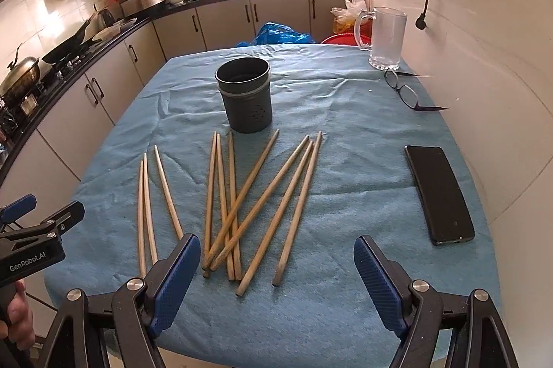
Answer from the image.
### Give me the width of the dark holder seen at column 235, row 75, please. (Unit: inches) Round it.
3 in or so.

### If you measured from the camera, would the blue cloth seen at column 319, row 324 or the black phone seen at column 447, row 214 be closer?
Should be the blue cloth.

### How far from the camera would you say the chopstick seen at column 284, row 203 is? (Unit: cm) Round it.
That's 28 cm.

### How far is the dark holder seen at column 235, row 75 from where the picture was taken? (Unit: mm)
Looks like 347 mm.

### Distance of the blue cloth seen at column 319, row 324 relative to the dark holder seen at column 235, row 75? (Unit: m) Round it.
roughly 0.36 m

